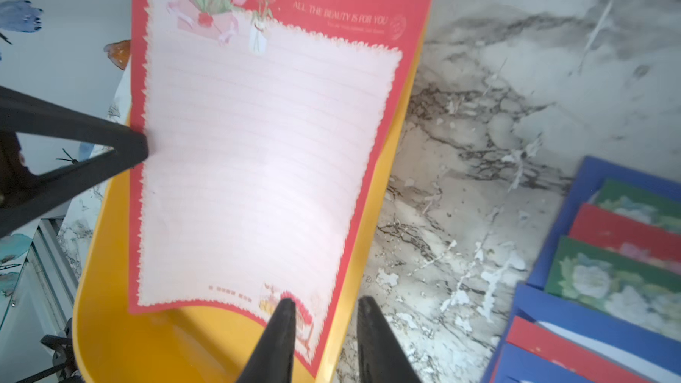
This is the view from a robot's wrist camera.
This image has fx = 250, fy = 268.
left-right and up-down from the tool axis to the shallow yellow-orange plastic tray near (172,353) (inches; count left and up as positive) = 6, -7
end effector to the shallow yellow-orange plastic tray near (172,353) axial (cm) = 8
